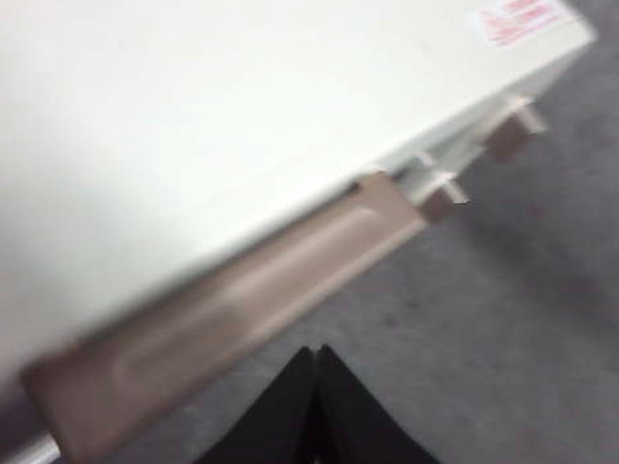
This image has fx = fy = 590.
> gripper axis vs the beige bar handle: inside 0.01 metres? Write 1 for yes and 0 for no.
0
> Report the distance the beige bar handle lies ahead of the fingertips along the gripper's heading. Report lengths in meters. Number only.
0.050
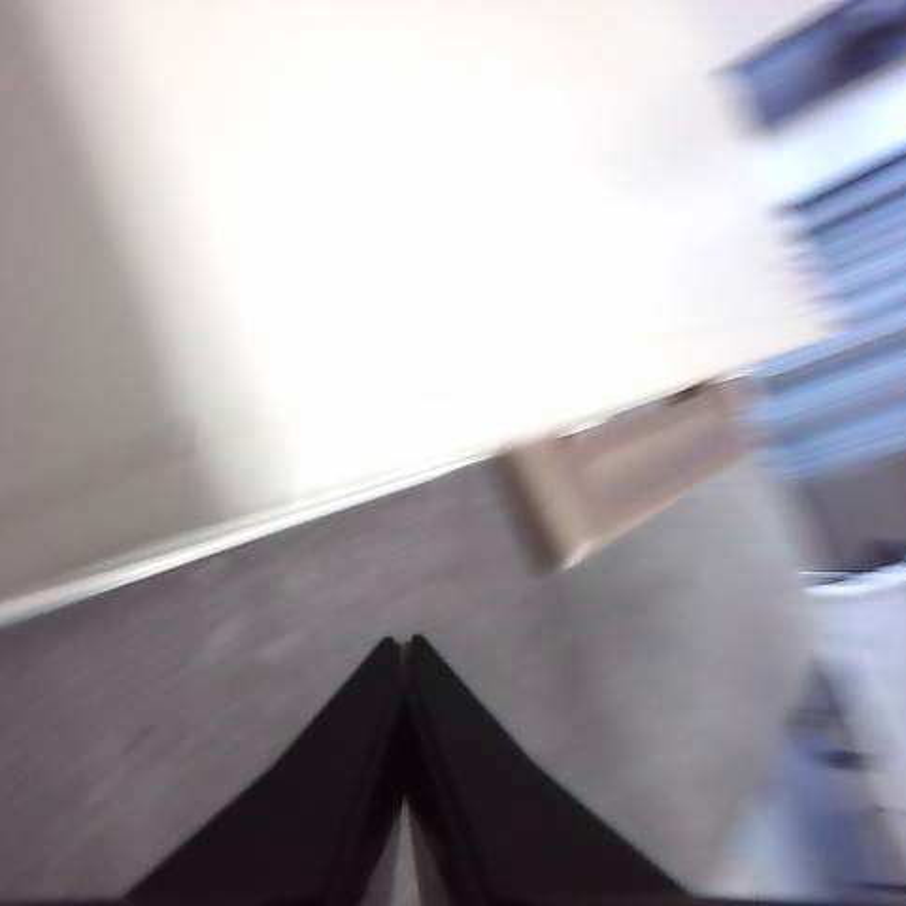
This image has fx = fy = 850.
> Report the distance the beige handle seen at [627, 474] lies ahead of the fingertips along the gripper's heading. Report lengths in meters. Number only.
0.079
